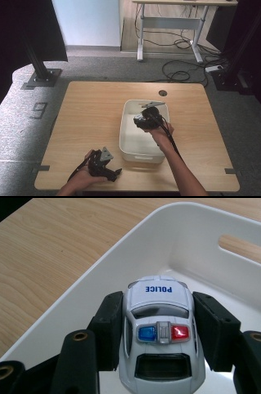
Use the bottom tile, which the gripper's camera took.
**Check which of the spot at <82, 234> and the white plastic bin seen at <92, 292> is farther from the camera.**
spot at <82, 234>

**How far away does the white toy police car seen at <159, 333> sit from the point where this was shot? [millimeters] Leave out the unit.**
76

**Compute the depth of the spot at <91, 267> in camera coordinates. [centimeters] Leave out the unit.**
15

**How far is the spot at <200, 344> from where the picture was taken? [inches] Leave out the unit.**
3

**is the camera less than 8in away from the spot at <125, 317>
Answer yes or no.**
Yes

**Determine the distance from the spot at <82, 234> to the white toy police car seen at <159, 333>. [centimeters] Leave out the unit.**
29

